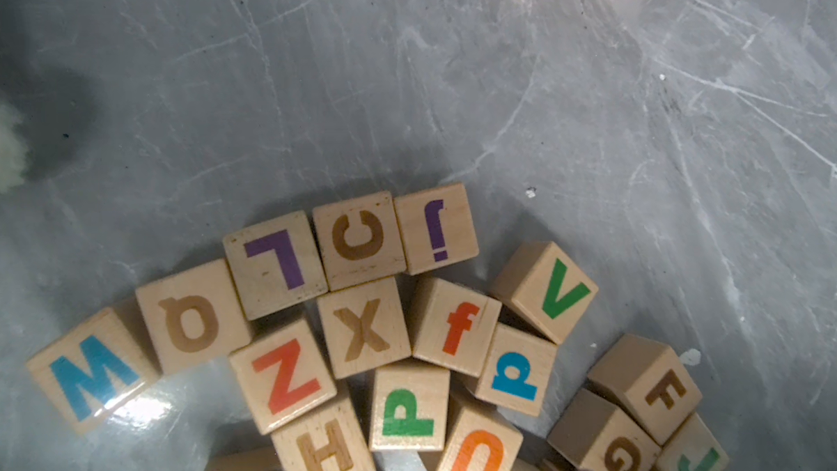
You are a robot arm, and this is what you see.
- How wide does the hand have to open to take the wooden block near (271, 249) (meters)? Number only.
= 0.030
- Need depth of the wooden block near (271, 249) from the camera. (Unit: meters) Number only.
= 0.163
